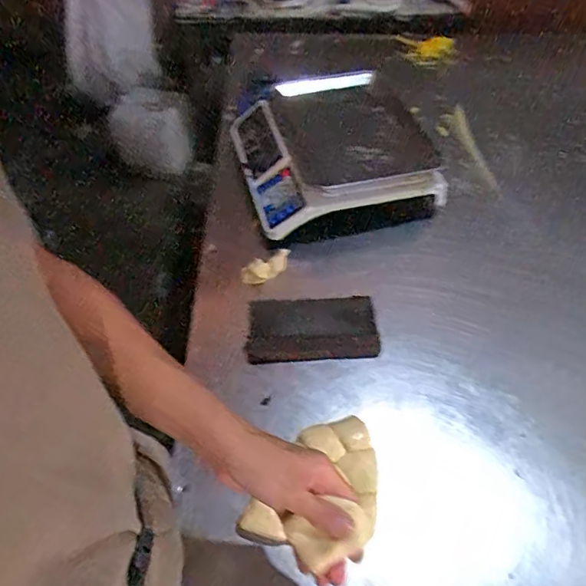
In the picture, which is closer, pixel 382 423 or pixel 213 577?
pixel 213 577

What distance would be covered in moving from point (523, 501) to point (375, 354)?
0.27 metres

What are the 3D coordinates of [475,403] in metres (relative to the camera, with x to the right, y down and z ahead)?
(0.259, 0.157, 0.690)

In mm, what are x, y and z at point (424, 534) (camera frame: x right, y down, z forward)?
(160, 294, 591)

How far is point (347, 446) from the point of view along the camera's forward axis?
2.038 feet

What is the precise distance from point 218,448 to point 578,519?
46.9 cm

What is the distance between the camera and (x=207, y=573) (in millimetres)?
551

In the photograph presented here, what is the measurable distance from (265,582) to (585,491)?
415 millimetres

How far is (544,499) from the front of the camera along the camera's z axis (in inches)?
23.85

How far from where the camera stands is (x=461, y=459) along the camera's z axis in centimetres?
63.4

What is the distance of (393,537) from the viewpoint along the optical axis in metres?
0.59

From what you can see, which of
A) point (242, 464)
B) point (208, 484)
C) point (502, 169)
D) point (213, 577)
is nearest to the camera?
point (242, 464)

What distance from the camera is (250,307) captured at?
772 millimetres

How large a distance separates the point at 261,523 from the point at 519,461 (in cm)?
34.1

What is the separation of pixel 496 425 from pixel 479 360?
108 mm

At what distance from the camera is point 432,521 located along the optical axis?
60.0 centimetres

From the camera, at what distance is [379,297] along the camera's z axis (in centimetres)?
78.6

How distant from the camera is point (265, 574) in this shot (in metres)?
0.55

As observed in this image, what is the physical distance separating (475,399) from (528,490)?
13.2cm

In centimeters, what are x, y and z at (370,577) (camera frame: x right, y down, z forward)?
(8.9, 32.7, 56.1)

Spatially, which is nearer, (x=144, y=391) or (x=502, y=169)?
(x=144, y=391)

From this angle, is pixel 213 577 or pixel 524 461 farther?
pixel 524 461

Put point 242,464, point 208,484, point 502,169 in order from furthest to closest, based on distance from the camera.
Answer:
point 502,169 → point 208,484 → point 242,464
